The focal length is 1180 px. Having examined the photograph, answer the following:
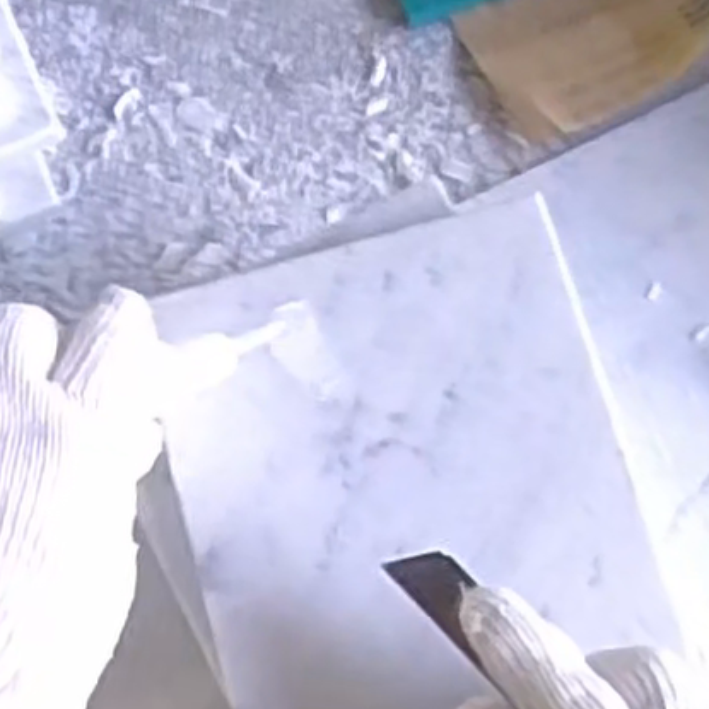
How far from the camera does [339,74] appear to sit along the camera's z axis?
1.807 feet

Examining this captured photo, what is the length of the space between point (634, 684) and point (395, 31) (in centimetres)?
33.4

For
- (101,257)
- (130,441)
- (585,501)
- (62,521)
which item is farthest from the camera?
(101,257)

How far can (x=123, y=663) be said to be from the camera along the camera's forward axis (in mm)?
450

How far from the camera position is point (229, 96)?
1.798ft

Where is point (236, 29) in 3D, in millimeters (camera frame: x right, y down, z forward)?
(-54, -149, 559)

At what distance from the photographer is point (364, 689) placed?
1.256ft

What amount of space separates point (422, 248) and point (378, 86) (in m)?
0.150

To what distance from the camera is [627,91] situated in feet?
1.752

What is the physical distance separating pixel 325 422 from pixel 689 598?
0.564 ft

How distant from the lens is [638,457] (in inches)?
19.06

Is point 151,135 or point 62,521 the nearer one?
point 62,521

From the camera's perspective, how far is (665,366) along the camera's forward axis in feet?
1.618

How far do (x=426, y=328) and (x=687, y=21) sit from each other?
0.226 m

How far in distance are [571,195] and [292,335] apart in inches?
6.54

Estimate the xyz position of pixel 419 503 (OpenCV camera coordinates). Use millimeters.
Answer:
(22, 51, 400)

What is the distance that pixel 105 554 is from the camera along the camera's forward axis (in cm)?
34.2

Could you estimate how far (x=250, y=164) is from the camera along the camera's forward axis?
0.538 metres

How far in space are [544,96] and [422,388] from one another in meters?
0.181

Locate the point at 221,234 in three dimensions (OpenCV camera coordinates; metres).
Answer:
(-0.058, -0.052, 0.526)

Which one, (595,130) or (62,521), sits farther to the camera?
(595,130)

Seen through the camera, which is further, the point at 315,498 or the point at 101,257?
the point at 101,257

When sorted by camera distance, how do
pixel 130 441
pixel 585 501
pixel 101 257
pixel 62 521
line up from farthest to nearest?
pixel 101 257, pixel 585 501, pixel 130 441, pixel 62 521
